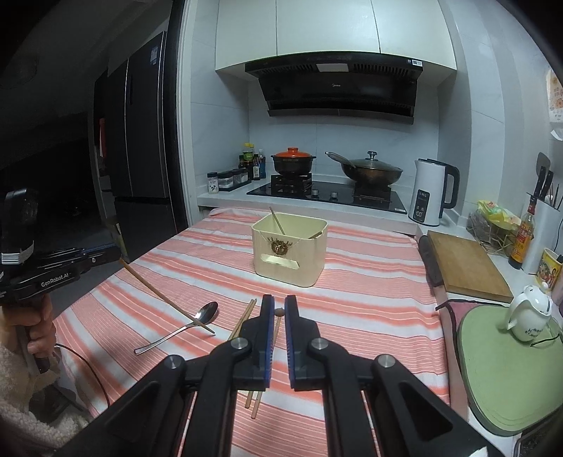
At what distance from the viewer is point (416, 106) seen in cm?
87.5

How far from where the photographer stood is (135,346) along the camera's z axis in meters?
0.30

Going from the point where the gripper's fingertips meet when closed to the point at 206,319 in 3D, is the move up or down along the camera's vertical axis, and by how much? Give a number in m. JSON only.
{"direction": "down", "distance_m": 0.111}

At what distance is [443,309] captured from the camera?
322 mm

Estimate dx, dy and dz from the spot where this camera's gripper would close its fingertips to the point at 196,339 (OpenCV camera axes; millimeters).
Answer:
(-148, 139, 215)

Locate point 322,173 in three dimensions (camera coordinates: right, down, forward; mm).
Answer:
(288, -443, 1309)

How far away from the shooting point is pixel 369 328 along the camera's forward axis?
35.4 cm

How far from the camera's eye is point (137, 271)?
52.7 centimetres

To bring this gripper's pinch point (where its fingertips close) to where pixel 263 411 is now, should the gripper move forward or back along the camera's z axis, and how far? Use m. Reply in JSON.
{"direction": "forward", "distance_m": 0.099}

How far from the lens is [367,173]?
2.759ft

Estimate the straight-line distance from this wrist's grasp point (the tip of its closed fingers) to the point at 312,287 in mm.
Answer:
366

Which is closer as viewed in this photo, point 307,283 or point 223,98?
point 307,283

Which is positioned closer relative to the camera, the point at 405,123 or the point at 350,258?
the point at 350,258

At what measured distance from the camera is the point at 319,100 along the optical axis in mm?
984

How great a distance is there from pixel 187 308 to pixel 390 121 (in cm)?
132.9

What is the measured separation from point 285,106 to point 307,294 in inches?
44.67

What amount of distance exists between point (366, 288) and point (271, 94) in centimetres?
115.7

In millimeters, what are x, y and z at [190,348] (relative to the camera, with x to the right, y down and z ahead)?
(-152, 185, 325)

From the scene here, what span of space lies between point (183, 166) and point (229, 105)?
513 mm

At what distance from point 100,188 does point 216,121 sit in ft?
7.24

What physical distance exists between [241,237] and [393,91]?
1036 mm

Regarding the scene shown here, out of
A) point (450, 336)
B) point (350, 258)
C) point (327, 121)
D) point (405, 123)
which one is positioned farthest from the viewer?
point (327, 121)

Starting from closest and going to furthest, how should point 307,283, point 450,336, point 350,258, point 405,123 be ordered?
point 450,336 → point 307,283 → point 350,258 → point 405,123

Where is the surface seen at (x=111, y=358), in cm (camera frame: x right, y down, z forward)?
(-29.9, 20.7, 25.8)

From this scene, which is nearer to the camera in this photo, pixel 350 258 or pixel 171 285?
pixel 171 285

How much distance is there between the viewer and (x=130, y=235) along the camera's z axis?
141.5 cm

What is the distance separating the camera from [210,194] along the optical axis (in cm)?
106.0
